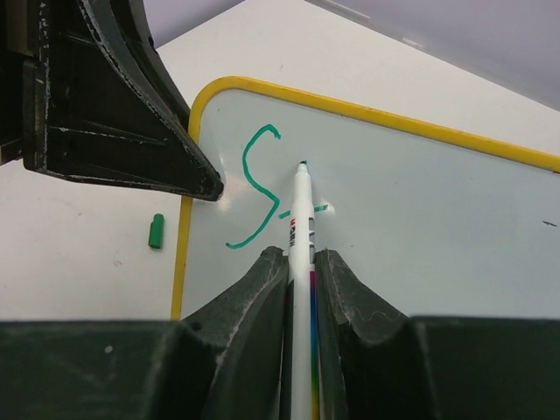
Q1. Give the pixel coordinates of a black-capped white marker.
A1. black-capped white marker not found

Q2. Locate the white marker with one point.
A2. [299, 222]

